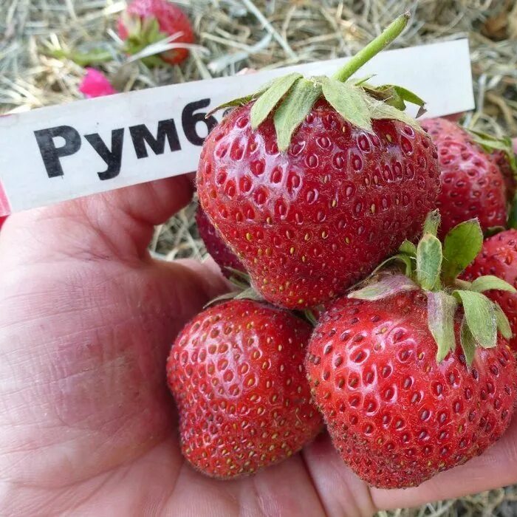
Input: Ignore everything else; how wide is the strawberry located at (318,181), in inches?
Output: About 1.8 in
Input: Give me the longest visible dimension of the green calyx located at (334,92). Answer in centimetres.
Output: About 3.8 cm
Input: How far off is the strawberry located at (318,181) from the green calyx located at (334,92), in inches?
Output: About 0.6 in
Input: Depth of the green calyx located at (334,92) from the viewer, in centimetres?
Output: About 15.0 cm
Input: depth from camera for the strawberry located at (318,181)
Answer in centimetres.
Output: About 15.1 cm
